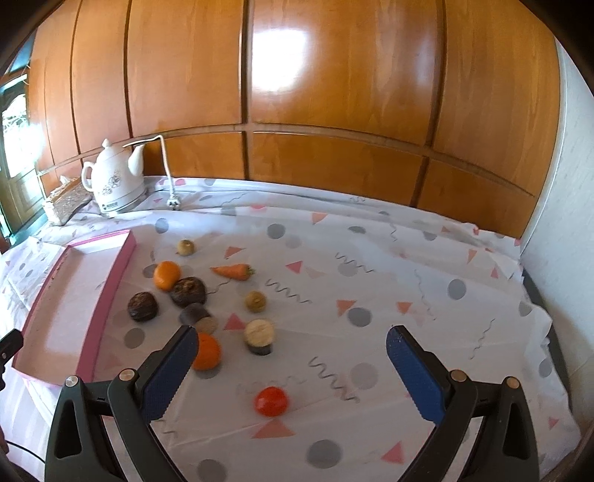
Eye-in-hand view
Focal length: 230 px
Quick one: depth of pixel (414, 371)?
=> Around 7.5 centimeters.
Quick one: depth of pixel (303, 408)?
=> Around 18.2 centimeters.
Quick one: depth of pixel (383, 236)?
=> Around 37.0 centimeters.
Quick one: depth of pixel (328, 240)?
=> Around 37.7 centimeters.
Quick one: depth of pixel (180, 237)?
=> Around 37.2 centimeters.
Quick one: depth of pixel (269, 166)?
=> Around 47.9 centimeters.
